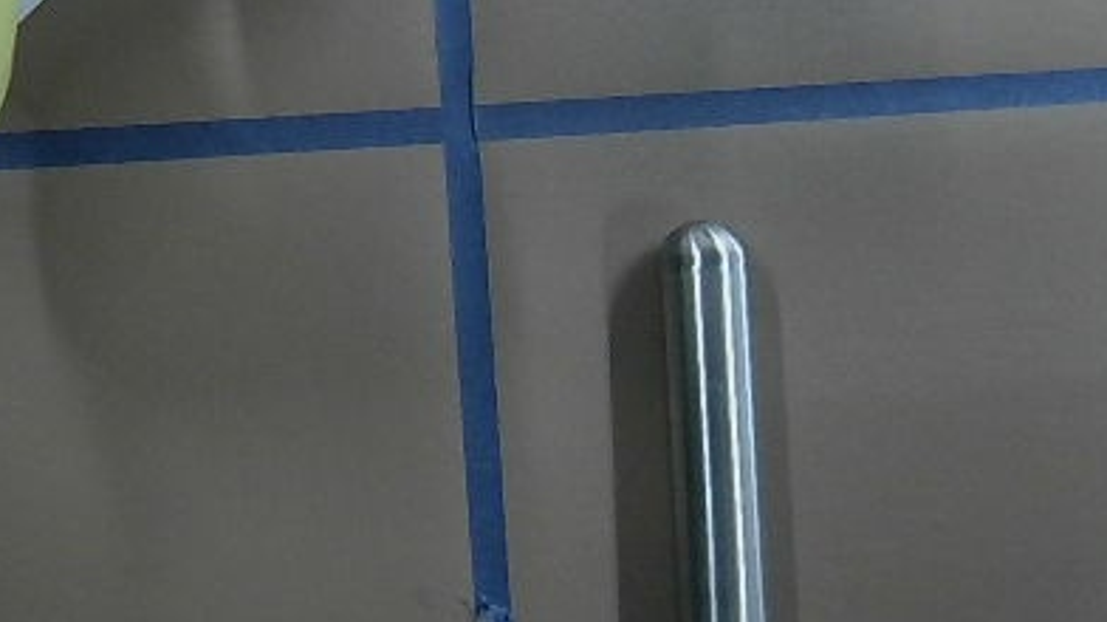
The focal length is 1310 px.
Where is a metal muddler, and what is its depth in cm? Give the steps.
Position in the image: (704, 261)
Edges: (690, 563), (760, 559)
Size in the image = sqrt((760 - 690)^2 + (563 - 559)^2) = 70 px
Actual size ≈ 1.8 cm
Distance from the camera = focal length * actual size / size in the image = 1310 * 1.8 / 70 = 33.7 cm
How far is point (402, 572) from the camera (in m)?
0.351
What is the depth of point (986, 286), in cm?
36.4
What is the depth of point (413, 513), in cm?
35.1
